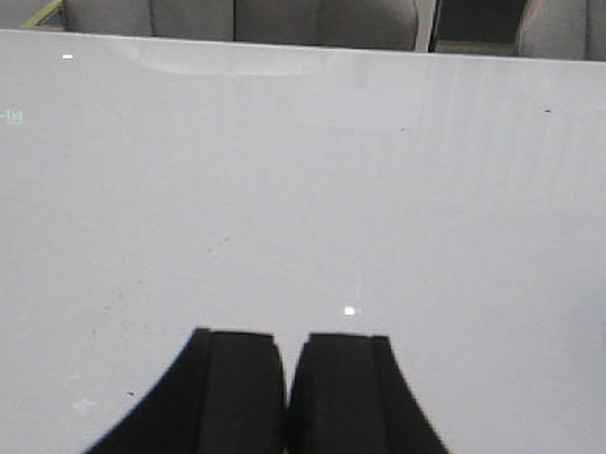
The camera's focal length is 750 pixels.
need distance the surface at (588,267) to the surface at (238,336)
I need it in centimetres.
roughly 41.1cm

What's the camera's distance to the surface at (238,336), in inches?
Depth: 4.4in.

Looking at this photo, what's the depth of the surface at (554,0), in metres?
It's about 0.983m away.

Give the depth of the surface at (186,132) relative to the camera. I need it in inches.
Somewhere near 24.8in.

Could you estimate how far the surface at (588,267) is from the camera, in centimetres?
Roughly 47.7cm from the viewpoint.

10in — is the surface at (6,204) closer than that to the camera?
Nope.

